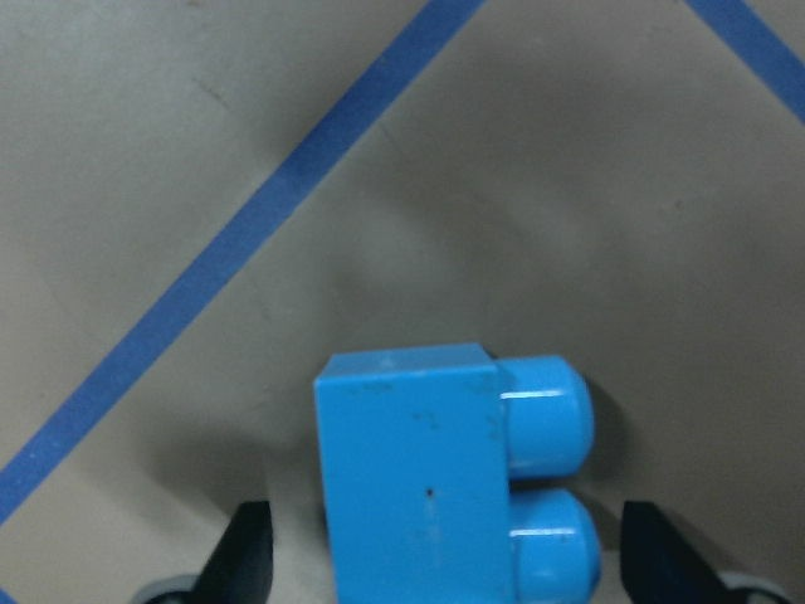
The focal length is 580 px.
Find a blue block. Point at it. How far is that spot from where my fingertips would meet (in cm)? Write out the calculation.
Where the fingertips would meet: pixel (451, 513), depth ≈ 16.0 cm
Blue block: pixel (429, 428), depth ≈ 11.7 cm
Forward = object depth - fingertip depth = 11.7 - 16.0 = -4.3 cm
Right of the fingertips ≈ -0.8 cm
Down from the fingertips ≈ -3.3 cm
Total distance = √(forward² + right² + down²) = √((-4.3)² + (-0.8)² + (-3.3)²) = 5.5 cm
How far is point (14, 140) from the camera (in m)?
0.145
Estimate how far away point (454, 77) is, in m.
0.142
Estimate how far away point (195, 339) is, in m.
0.149
